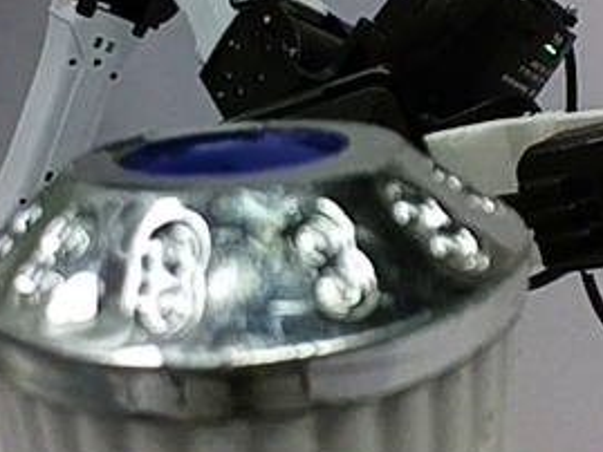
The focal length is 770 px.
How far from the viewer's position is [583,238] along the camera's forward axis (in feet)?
0.619

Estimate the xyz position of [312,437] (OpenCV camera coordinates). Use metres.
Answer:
(0.001, 0.014, 0.050)

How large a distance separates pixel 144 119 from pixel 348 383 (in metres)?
0.716

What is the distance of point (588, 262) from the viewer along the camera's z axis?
19.1cm

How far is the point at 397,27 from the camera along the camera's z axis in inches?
11.49

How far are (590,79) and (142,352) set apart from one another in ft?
2.483

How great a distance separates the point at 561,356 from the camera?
0.870 metres

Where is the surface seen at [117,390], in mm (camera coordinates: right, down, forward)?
(-12, 11, 49)

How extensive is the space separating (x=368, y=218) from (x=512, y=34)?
9.09 inches

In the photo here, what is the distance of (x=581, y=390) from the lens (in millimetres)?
894

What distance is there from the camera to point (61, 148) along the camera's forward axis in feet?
1.808

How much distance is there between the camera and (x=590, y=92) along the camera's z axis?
0.733 m

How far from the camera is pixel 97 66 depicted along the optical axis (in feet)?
1.766

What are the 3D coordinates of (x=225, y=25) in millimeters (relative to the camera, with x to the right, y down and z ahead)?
(-37, -97, 364)

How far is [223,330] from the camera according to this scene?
0.050 metres
